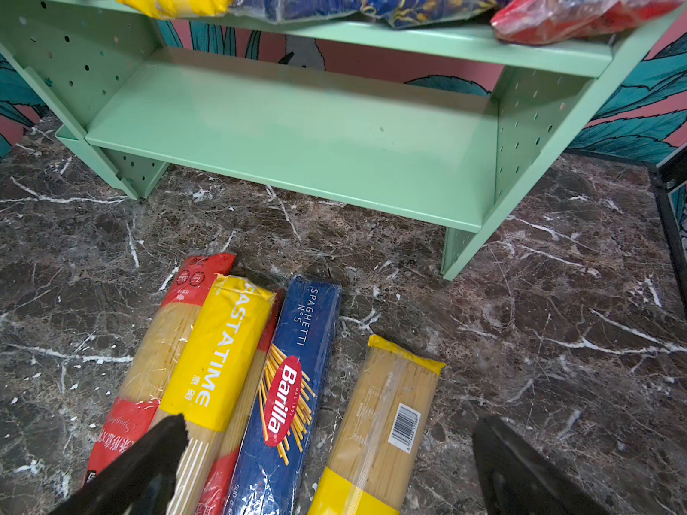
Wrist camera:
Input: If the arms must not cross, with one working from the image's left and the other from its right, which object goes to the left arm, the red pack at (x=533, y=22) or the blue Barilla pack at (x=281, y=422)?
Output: the blue Barilla pack
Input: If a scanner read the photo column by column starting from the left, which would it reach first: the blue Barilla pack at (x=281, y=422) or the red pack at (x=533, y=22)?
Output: the blue Barilla pack
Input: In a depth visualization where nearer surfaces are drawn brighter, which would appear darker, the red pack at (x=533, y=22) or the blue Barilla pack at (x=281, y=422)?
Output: the blue Barilla pack
